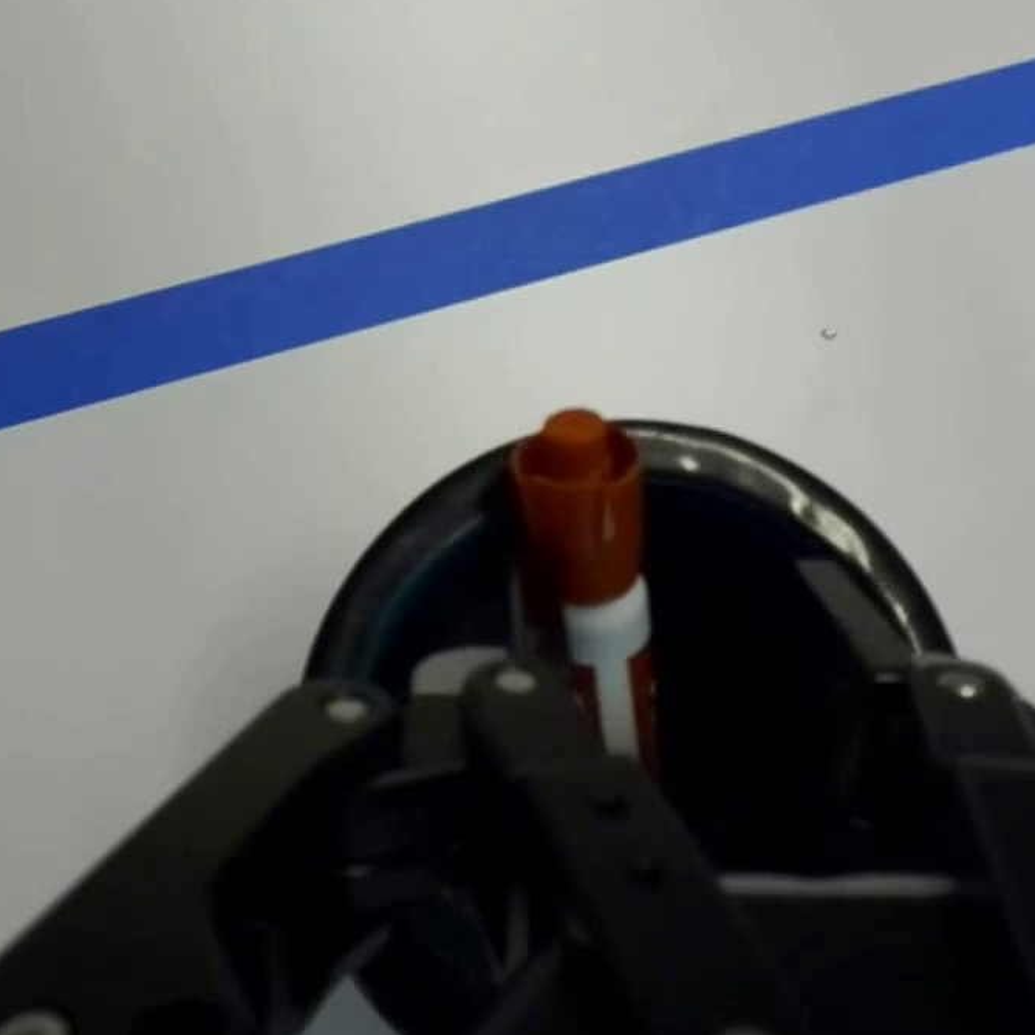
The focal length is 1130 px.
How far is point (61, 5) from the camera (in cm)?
29.0
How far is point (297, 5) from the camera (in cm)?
29.6
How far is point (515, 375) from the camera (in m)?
0.277
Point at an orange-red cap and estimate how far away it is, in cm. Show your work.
Pixel: (573, 464)
Opposite edges: (562, 413), (606, 601)
Size in pixels = √((606 - 562)² + (601 - 413)²) = 193 px
Actual size ≈ 2.7 cm
Distance from the camera = focal length × actual size / size in pixels = 1130 × 2.7 / 193 = 15.8 cm
